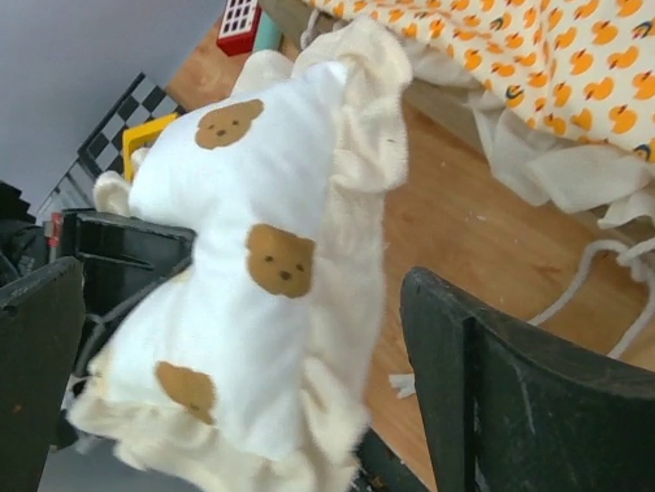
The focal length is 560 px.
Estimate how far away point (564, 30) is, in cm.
36.5
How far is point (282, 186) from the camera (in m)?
0.262
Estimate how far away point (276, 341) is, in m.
0.244
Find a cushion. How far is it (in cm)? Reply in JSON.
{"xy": [205, 348], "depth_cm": 24.8}
